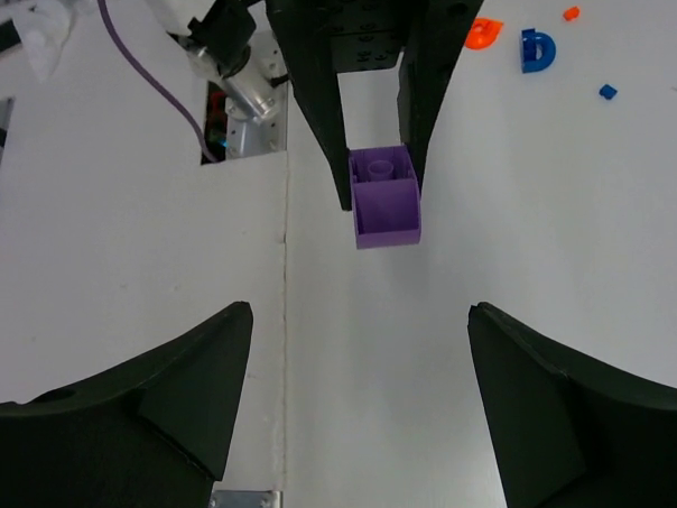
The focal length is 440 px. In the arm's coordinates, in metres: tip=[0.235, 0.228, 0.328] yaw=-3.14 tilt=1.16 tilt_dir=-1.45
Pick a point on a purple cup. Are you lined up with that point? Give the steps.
Purple cup: at (387, 206)
Spot straight below the gripper: (443, 360)
Offset right in the image: about 0.000 m
Offset up in the image: about 0.061 m
Image right, in the arm's axes = (cos(yaw), sin(yaw)) = (cos(-3.14), sin(-3.14)) = (-1.000, -0.002)
Image up, in the arm's axes = (-sin(yaw), cos(yaw)) = (0.002, -1.000)
Move = offset right * image right + offset up * image up = 0.000 * (-1.000, -0.002) + 0.061 * (0.002, -1.000) = (0.000, -0.061) m
New position = tip + move = (0.235, 0.228) + (0.000, -0.061) = (0.235, 0.167) m
Length of the move = sqrt(0.000^2 + (-0.061)^2) = 0.061 m
Lined up (within 0.02 m)? 0.061 >= 0.02, so no
